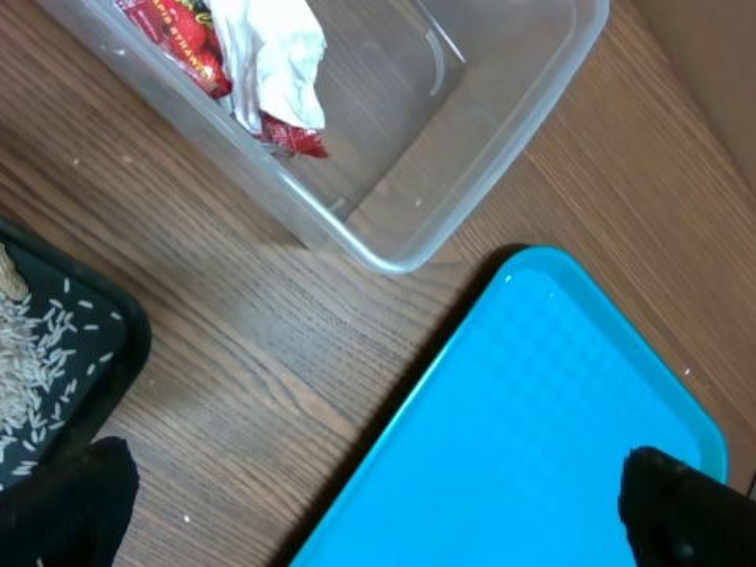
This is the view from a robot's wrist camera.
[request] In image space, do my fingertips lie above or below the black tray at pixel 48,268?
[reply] Below.
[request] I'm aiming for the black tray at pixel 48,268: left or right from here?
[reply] Left.
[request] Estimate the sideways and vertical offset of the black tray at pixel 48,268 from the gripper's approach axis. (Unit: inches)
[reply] 5.8 inches to the left, then 0.8 inches down.
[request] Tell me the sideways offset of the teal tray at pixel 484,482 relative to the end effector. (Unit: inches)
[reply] 2.7 inches to the right.
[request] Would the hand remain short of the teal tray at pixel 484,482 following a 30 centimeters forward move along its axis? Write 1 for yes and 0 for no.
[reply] 0
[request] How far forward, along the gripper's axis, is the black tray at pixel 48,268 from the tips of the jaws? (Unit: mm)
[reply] 136 millimeters.
